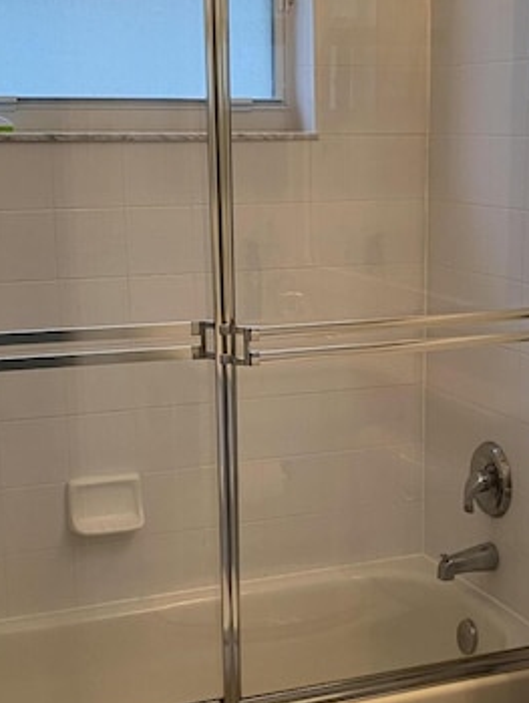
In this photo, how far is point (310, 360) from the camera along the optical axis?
2616 millimetres

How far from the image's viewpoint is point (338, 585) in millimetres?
2834

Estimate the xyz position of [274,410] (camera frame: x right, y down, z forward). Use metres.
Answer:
(0.02, 0.13, 2.69)

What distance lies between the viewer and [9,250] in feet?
8.95

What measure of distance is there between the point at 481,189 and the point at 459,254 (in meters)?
0.15

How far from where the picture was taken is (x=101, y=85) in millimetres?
2784

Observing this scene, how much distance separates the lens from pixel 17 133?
2761 millimetres

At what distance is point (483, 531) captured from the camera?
286 cm

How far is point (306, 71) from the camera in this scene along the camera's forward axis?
2.85 meters

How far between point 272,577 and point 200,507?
223 millimetres

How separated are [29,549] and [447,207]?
1200 mm

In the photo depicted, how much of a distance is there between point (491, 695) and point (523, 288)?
0.85 meters

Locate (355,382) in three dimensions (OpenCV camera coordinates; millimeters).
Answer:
(198, 69, 2781)

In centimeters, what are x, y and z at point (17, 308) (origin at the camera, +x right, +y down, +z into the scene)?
(-51, -9, 269)

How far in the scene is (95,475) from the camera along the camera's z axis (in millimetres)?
2817

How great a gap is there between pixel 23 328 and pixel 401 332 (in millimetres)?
771

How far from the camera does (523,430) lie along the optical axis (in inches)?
107

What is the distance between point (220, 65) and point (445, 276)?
73 centimetres
